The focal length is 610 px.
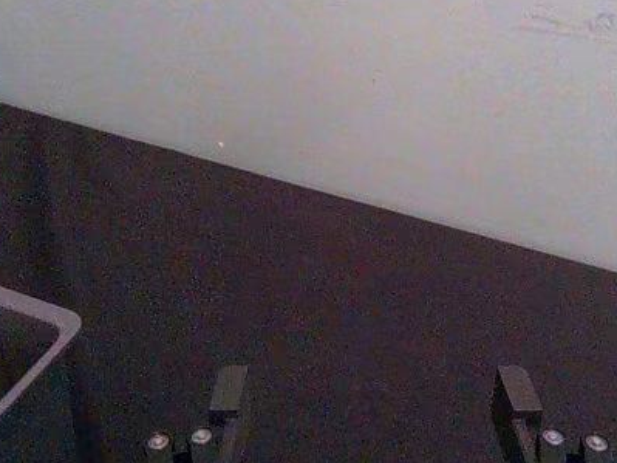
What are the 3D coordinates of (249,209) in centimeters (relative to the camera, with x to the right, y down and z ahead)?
(-3.8, -1.4, 39.8)

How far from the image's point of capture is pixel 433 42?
358 mm

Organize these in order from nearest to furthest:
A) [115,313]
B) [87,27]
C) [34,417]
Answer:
1. [34,417]
2. [115,313]
3. [87,27]

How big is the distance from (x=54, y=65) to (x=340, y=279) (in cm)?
27.2

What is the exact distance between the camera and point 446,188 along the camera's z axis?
409mm

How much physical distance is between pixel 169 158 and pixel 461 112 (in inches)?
8.06

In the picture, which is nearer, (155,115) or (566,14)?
(566,14)

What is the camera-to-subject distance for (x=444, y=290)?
1.176ft

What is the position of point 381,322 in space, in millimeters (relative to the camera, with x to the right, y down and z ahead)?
(40, 49, 332)

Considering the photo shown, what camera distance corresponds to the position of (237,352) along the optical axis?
30.4 centimetres

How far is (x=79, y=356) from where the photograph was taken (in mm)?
291

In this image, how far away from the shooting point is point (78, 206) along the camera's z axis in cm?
37.8

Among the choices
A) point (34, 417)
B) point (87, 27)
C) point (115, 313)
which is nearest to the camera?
point (34, 417)

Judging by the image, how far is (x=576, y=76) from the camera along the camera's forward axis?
344 millimetres

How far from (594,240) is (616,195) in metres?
0.036

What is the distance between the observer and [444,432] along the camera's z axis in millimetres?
282

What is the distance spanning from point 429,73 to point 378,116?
45mm

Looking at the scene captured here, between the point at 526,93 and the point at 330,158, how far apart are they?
13.8 centimetres

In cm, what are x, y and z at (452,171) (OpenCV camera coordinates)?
(9.6, -4.0, 40.0)

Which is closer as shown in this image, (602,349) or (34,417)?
(34,417)

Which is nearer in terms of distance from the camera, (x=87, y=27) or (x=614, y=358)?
(x=614, y=358)

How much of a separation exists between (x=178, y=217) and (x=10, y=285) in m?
0.101

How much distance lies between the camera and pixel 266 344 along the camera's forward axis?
31.1cm
